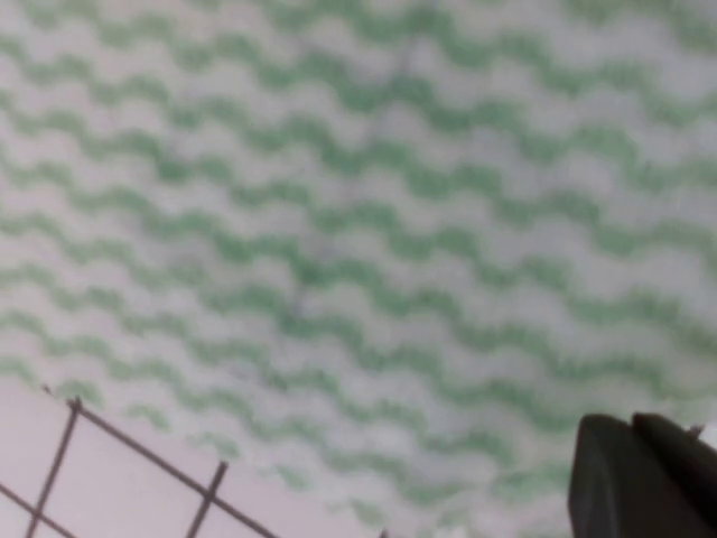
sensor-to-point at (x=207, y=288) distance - 0.182 meters.
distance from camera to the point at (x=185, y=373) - 0.188 meters.
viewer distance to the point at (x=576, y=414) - 0.160 meters.
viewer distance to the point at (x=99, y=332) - 0.194 meters.
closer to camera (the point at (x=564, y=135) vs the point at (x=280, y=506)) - The point at (x=564, y=135).
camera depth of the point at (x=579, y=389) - 0.159 meters.
